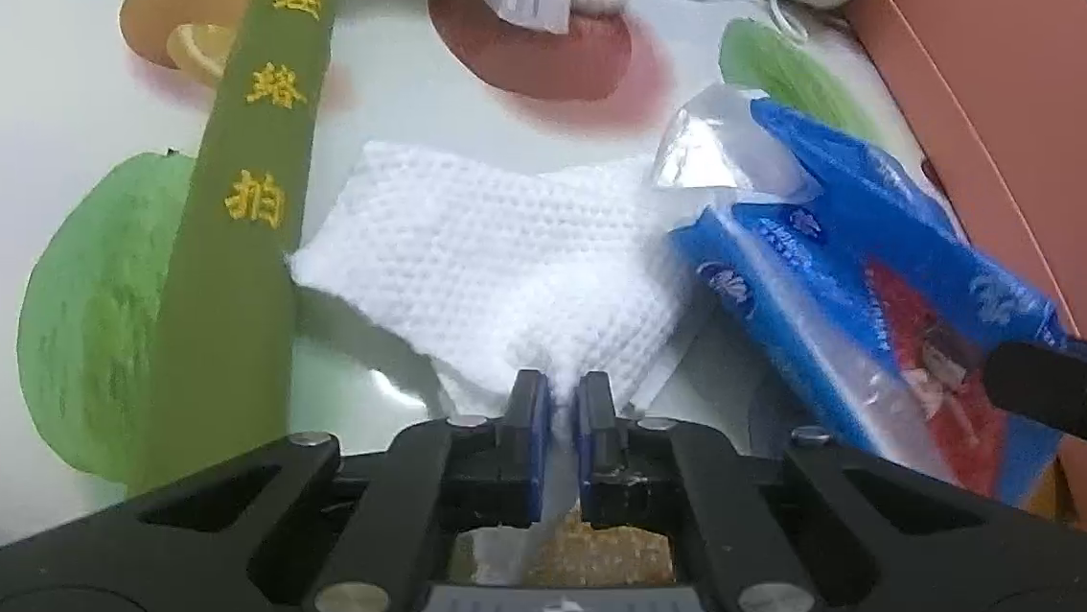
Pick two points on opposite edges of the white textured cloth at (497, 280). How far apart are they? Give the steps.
Physical span ≈ 10.7 cm
Opposite edges: (290, 267), (689, 293)
Apparent span = √((689 − 290)² + (293 − 267)²) = 400 px
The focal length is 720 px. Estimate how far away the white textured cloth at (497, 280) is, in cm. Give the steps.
Depth = focal length × physical span ÷ apparent span = 720 × 10.7 ÷ 400 = 19.3 cm
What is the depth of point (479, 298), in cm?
17.7
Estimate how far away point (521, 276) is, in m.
0.183
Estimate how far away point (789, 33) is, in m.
0.349
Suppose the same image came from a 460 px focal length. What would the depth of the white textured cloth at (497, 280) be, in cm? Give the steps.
Depth = focal length × physical span ÷ apparent span = 460 × 10.7 ÷ 400 = 12.3 cm
